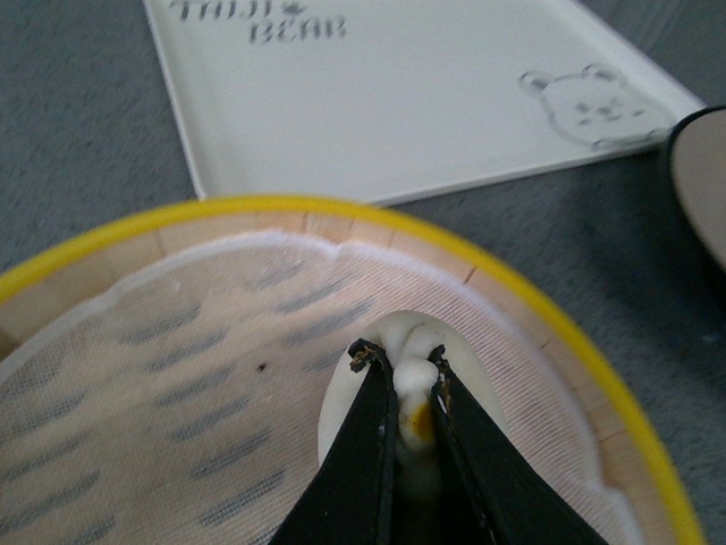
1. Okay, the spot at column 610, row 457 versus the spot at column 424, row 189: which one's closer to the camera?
spot at column 610, row 457
